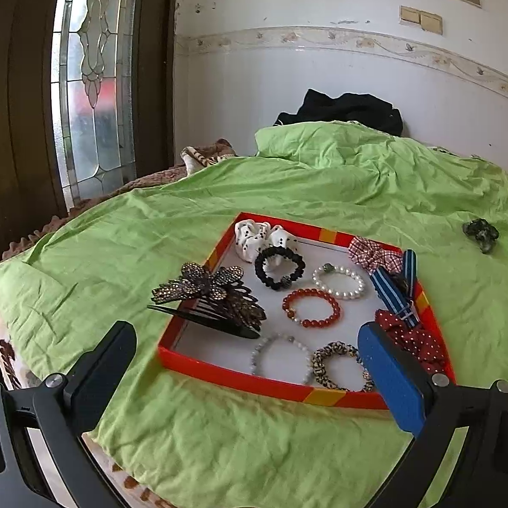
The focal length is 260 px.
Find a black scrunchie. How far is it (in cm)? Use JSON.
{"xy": [270, 251], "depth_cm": 31.0}
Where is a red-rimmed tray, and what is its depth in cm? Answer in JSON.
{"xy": [172, 359], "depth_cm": 18.8}
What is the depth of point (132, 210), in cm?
43.2
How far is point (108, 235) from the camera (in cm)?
36.6
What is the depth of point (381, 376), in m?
0.080
